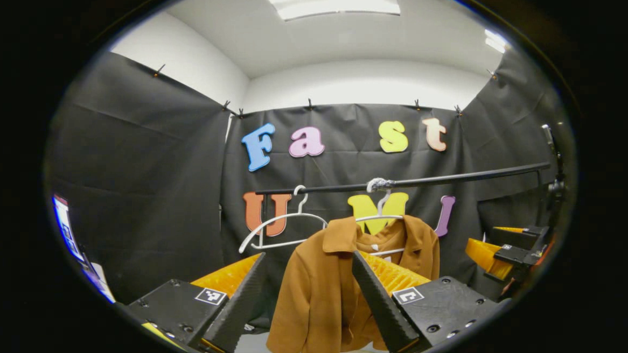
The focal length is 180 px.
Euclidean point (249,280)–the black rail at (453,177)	14 in
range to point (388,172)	34 in
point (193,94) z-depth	33 in
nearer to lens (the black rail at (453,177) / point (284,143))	the black rail at (453,177)
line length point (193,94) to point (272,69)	64 in
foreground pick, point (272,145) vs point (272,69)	point (272,145)
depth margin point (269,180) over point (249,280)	35 in
